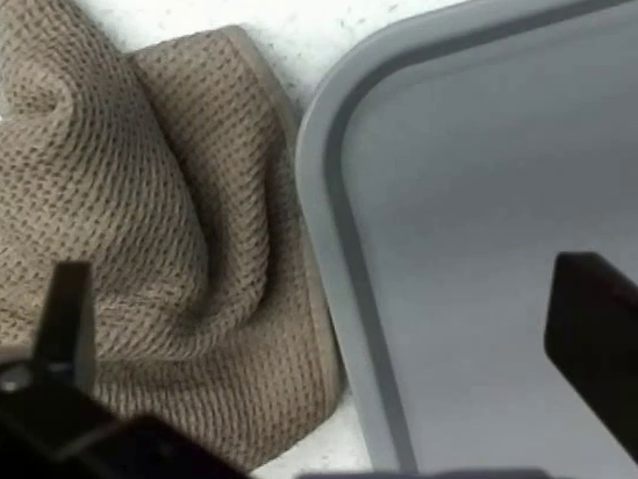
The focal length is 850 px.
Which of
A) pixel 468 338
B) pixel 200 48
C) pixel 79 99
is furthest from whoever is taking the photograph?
pixel 468 338

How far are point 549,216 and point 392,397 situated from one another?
0.325ft

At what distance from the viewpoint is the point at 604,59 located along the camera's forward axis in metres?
0.350

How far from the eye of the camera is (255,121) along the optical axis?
31.8cm

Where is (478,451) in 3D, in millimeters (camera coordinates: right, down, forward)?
(68, 94, 403)

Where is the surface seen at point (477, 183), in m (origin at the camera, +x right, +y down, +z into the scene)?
(0.062, -0.023, 0.358)

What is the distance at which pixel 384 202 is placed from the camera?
35.4 centimetres

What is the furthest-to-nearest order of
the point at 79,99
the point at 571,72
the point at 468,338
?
the point at 468,338, the point at 571,72, the point at 79,99

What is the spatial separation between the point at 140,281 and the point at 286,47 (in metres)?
0.108

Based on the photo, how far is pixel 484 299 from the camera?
376 millimetres

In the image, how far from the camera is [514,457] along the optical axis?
406mm

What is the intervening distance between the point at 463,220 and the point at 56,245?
0.548 feet

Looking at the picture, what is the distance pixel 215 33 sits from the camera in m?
0.313

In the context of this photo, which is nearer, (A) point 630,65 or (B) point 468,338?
(A) point 630,65

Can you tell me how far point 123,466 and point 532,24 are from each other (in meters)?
0.288

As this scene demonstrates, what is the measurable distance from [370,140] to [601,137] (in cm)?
9.1

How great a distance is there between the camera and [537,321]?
0.385m

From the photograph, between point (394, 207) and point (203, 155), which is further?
point (394, 207)

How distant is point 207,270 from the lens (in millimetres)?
324

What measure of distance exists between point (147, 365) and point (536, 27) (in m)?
0.198

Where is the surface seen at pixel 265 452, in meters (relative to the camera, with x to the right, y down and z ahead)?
(-0.024, 0.090, 0.367)

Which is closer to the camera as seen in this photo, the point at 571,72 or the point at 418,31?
the point at 418,31

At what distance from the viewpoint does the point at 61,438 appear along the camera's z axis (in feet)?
0.314
